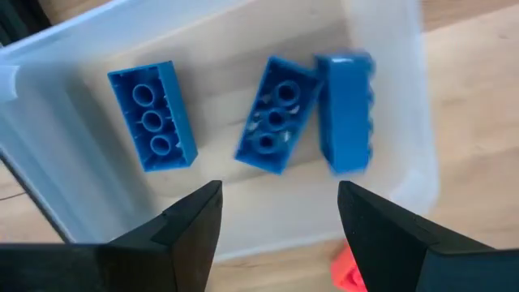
Input: In the camera image, is it false that the blue block at [144, 85] isn't on the blue brick at [346, 69]'s right?
A. yes
B. no
Output: B. no
Input: If this photo were flipped vertically, which side of the blue brick at [346, 69] would the blue block at [144, 85] appear on, left or right?
A. right
B. left
Output: B. left
